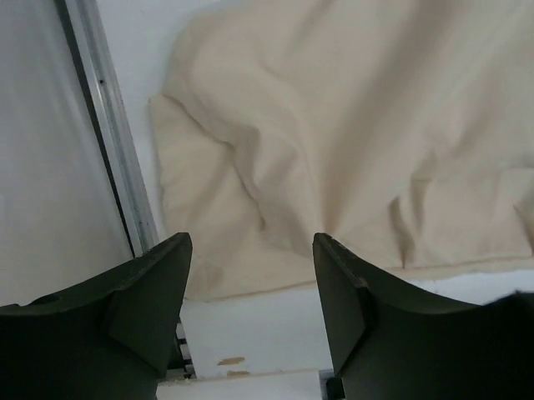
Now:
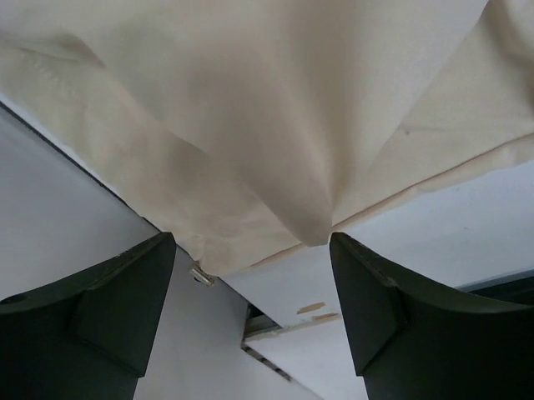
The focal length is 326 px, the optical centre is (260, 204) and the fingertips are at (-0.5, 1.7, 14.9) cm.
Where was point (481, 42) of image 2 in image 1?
[387, 216]
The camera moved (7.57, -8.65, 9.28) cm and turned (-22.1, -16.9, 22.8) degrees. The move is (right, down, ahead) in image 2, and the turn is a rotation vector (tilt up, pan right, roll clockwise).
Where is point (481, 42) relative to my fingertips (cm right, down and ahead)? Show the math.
In image 1: (387, 216)
Lens distortion: small
With the camera's turn undone = (387, 216) rotated by (22.1, 16.9, -22.8) degrees = (500, -15)
Disparity in y = -15 - 42 = -57 px
Pixels from centre = -15 - 204 = -219 px
Depth = (focal length * move down - pixels from centre * move ahead) / disparity = (326 * (-8.65) - (-219) * 9.28) / (-57) = (-2819.9 - (-2032.32)) / (-57) = -787.58 / (-57) = 13.8 cm
Right of the camera = (x - centre x) * depth / focal length = (481 - 260) * 13.8 / 326 = 9.4 cm
Down from the camera = (y - centre y) * depth / focal length = (42 - 204) * 13.8 / 326 = -6.9 cm
Offset = (right, down, depth) - fingertips = (9.4, -6.9, 13.8) - (-0.5, 1.7, 14.9) = (9.9, -8.6, -1.1) cm
Between the fingers? no
